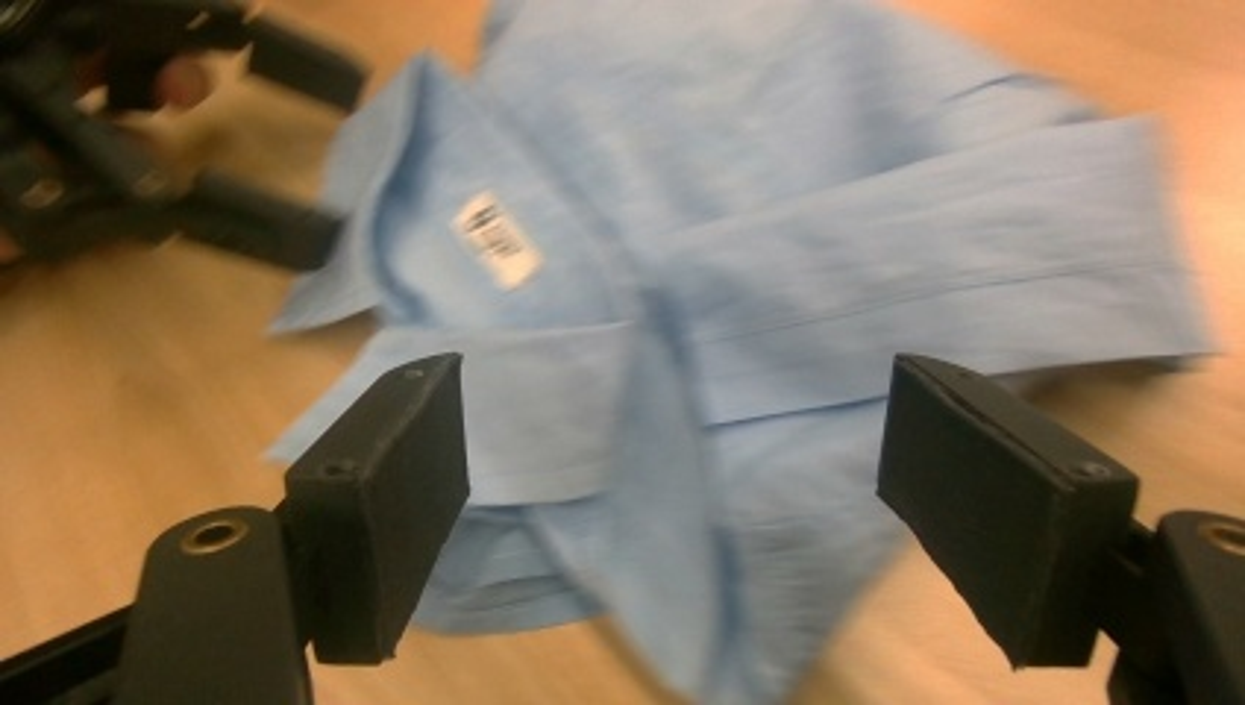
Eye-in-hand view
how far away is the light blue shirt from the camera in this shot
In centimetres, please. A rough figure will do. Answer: 17 cm
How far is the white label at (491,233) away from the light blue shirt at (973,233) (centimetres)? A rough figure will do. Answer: 14 cm
